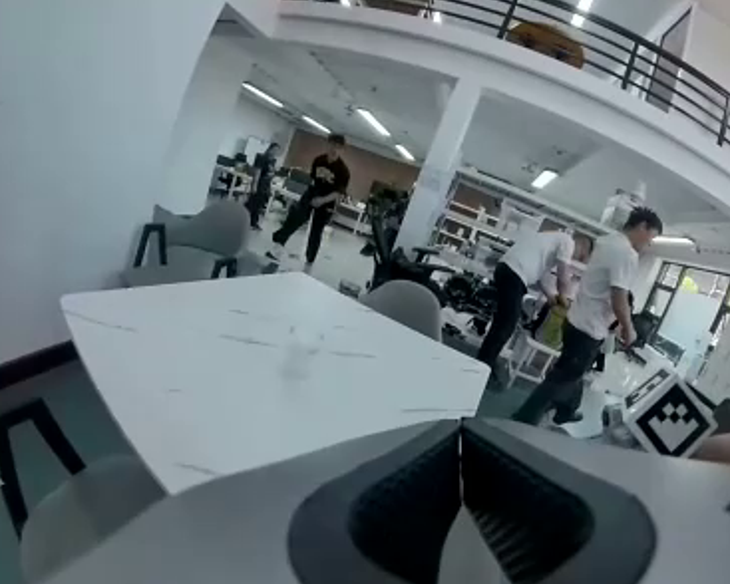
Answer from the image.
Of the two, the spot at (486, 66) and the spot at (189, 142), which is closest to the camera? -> the spot at (486, 66)
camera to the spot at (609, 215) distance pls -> 2.06 m
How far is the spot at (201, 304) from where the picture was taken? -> 0.65 m
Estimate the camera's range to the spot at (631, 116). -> 1.58 m
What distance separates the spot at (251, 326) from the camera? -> 0.63 m
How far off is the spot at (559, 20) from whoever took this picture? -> 1.80 m
